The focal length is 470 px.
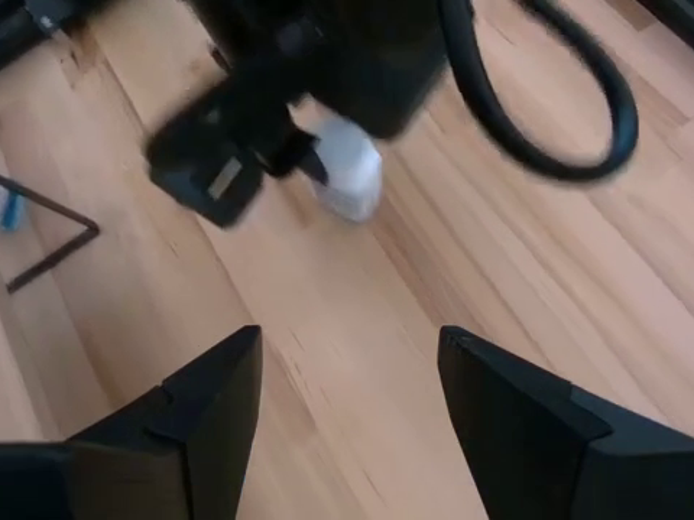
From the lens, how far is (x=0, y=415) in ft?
0.710

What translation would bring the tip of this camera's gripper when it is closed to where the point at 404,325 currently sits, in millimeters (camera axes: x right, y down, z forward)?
(39, 29, 239)

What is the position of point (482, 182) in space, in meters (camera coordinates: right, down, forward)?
(0.102, -0.059, 0.367)

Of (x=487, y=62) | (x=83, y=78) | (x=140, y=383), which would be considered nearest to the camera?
(x=140, y=383)

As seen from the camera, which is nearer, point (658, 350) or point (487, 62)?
point (658, 350)

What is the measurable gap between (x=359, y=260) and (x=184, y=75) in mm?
245

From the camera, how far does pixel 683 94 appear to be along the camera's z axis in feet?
1.191

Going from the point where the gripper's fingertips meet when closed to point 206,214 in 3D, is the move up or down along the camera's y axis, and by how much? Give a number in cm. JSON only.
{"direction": "up", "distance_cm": 3.9}

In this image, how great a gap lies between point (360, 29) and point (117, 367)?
1.070 ft

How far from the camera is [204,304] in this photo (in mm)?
373

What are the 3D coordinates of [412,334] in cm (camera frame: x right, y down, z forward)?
(4.7, 5.4, 34.7)

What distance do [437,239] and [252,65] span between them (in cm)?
21.2

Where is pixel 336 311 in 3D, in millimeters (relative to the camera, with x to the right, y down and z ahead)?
(-9, 39, 358)

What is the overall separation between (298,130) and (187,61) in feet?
0.878

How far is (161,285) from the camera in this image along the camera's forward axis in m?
0.382

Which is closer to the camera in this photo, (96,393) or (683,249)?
(683,249)

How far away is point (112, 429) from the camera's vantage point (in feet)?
0.190

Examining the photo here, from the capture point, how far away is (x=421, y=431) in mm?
330

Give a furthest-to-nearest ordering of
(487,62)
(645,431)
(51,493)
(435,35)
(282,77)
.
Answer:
1. (487,62)
2. (282,77)
3. (435,35)
4. (645,431)
5. (51,493)

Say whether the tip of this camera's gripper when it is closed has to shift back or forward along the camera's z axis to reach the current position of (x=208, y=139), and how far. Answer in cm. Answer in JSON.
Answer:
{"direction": "forward", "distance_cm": 9.3}

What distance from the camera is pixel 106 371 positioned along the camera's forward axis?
1.216ft

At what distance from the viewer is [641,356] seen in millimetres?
325

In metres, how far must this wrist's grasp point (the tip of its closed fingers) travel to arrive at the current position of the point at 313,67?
0.133

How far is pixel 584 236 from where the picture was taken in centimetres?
34.8

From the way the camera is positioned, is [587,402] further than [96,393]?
No

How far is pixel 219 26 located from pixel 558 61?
303mm
